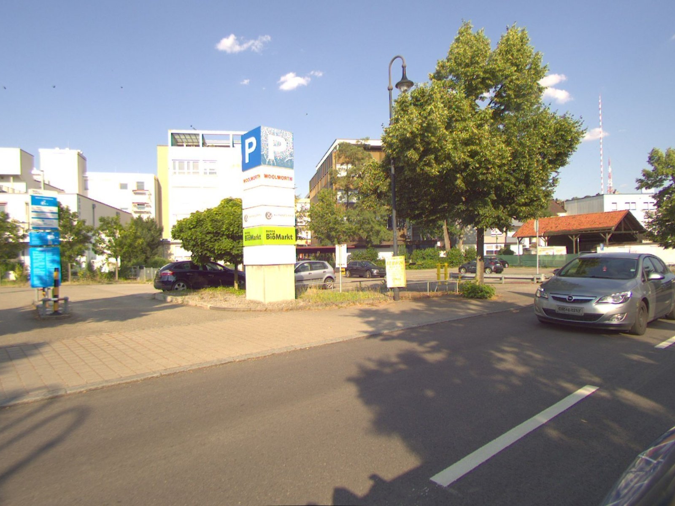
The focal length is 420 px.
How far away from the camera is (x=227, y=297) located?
1282 centimetres

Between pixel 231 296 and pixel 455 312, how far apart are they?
22.6ft

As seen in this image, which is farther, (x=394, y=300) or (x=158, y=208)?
(x=158, y=208)

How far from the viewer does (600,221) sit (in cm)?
5323

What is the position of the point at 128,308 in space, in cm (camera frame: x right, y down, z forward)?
(-576, 147, 1121)

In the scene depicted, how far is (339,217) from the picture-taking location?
213 ft

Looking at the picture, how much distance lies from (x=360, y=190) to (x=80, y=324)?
842 centimetres

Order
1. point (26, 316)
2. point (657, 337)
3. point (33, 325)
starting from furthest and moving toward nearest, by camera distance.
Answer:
1. point (26, 316)
2. point (33, 325)
3. point (657, 337)

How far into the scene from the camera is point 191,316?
9.13 metres

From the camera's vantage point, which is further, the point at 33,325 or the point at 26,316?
the point at 26,316

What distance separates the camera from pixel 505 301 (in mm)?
12205

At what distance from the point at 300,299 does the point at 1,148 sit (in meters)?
55.2

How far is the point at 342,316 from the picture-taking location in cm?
908

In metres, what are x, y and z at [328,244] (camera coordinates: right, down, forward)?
(-1.33, -1.05, 54.61)

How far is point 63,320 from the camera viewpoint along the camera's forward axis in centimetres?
897

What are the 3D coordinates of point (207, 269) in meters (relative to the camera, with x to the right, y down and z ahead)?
(-5.48, 0.67, 17.35)

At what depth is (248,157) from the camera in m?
11.2

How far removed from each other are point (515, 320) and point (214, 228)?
368 inches

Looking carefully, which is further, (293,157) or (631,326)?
(293,157)

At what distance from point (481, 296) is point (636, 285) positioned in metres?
5.50

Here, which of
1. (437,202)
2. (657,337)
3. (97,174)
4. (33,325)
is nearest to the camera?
(657,337)

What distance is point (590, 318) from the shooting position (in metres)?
7.71

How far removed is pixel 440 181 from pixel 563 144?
3.64 m
